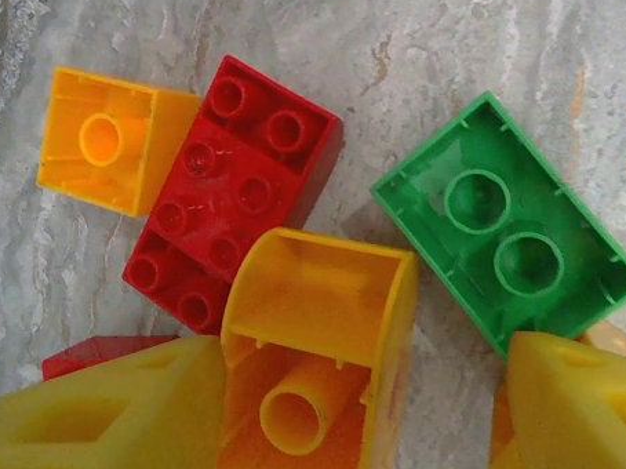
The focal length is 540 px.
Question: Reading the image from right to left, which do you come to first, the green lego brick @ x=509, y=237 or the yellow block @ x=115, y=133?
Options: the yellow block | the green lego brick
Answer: the green lego brick

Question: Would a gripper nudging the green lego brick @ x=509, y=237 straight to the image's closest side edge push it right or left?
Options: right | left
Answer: right

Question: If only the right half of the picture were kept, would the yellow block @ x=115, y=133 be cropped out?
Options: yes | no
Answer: yes

